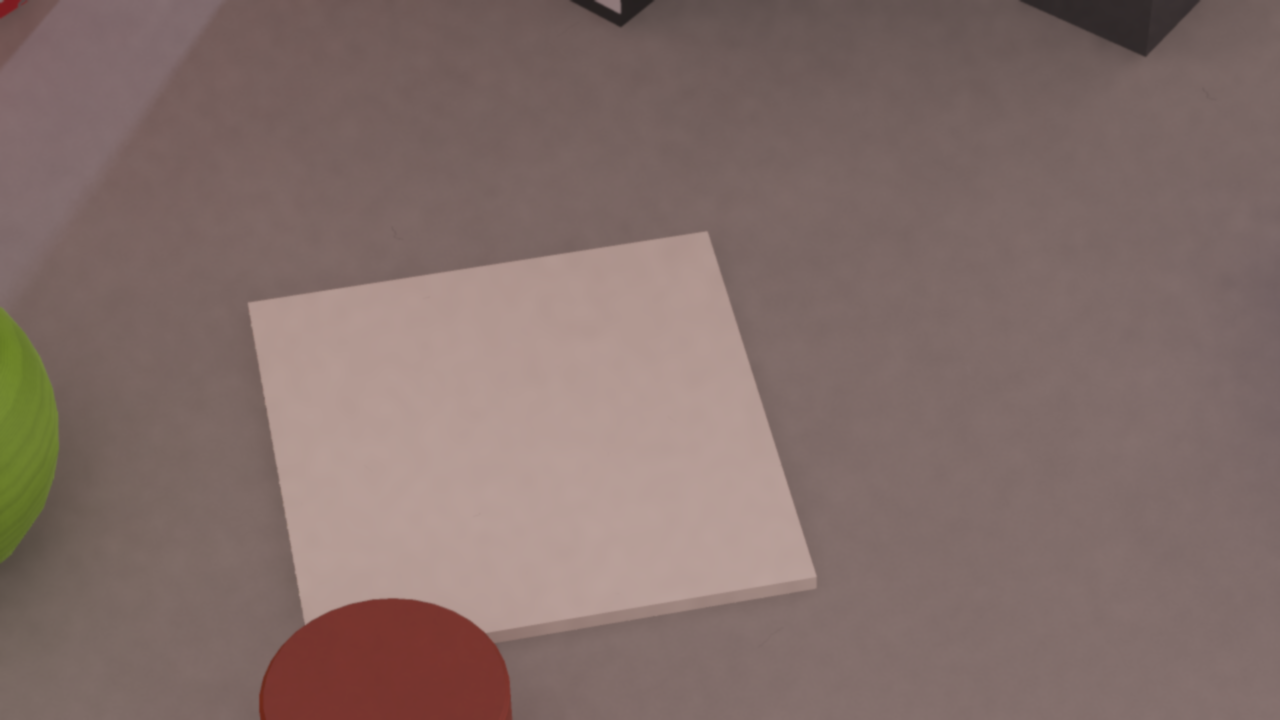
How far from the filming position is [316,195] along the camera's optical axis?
805 mm

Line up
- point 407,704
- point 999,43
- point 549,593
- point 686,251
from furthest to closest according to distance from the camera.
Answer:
point 999,43 > point 686,251 > point 549,593 > point 407,704

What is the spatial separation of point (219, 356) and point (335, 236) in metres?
0.045

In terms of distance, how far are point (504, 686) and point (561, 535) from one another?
0.263ft

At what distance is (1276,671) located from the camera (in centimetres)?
70.1

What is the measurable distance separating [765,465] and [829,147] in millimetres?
106

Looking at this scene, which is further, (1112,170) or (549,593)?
(1112,170)

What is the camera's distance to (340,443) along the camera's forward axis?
74.4 centimetres

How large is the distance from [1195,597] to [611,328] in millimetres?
145

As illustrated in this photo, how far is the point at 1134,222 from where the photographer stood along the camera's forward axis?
0.794 m

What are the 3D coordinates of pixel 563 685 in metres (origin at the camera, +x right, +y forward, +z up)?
(-0.016, 0.702, -0.067)

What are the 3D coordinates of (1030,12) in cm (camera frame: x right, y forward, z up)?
(9.6, 84.6, 8.6)

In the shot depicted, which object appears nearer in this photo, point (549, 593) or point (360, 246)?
point (549, 593)

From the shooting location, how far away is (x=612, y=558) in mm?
720

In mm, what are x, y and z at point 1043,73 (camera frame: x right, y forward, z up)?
(98, 830, 69)

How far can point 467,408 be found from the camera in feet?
2.464

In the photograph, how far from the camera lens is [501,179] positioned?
0.807m

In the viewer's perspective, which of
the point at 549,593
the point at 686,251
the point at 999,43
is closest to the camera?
the point at 549,593

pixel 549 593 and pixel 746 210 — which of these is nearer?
pixel 549 593

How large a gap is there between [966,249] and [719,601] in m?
0.120

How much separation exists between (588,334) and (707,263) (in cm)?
3.5

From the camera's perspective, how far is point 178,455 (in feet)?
2.454

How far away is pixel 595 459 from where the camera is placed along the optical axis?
74.0 centimetres
